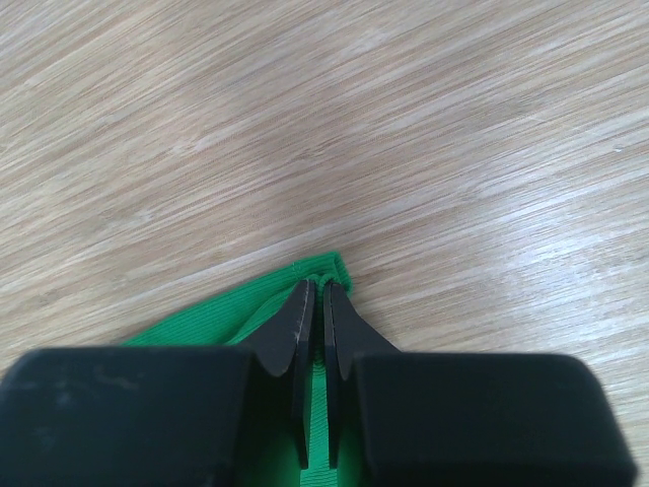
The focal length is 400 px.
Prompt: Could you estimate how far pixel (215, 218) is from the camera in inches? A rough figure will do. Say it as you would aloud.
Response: Six inches

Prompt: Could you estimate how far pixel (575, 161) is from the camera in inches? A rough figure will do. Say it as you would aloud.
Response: Five inches

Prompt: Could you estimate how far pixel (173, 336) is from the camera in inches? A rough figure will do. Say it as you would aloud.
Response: Seven inches

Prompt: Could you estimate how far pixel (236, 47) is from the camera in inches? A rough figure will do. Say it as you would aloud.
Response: Six inches

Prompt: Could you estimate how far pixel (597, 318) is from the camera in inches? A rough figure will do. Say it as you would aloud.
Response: Six inches

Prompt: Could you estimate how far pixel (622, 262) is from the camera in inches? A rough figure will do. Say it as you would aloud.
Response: Five inches

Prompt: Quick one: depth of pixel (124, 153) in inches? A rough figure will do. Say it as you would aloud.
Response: Six inches

